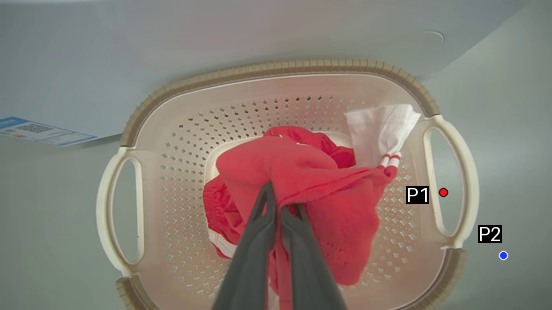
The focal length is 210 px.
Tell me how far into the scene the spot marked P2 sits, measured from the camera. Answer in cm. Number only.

38.2

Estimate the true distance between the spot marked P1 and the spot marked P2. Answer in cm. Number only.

18.2

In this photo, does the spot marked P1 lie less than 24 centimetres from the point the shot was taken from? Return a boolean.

False

